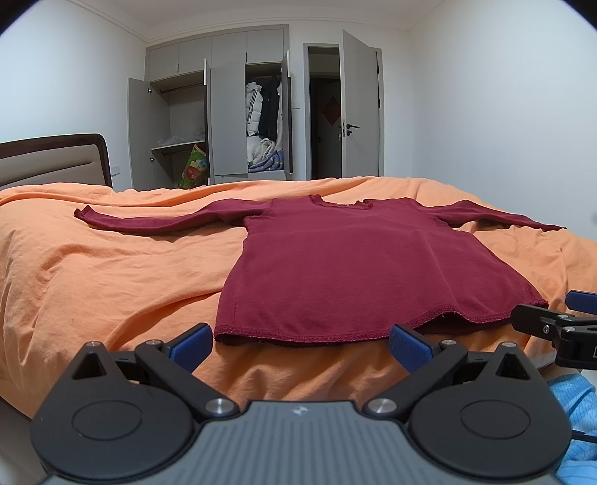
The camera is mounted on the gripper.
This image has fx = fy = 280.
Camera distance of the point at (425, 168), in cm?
276.0 cm
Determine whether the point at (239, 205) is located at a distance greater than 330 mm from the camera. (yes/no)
yes
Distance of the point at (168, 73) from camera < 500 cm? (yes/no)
yes
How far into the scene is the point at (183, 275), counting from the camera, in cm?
34.1 cm
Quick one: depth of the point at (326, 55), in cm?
284.3 cm
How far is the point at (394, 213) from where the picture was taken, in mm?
603 mm
